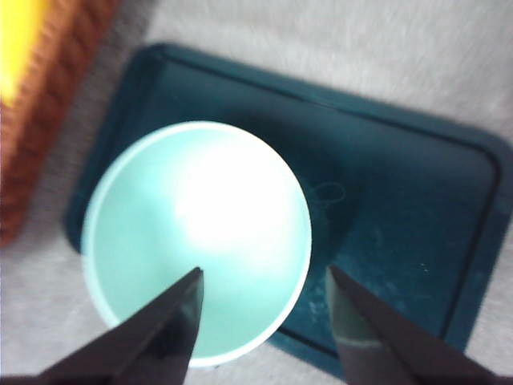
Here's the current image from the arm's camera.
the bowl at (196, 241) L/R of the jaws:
left
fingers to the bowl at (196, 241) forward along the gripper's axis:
107 millimetres
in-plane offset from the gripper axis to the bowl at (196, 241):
left: 45 millimetres, down: 46 millimetres
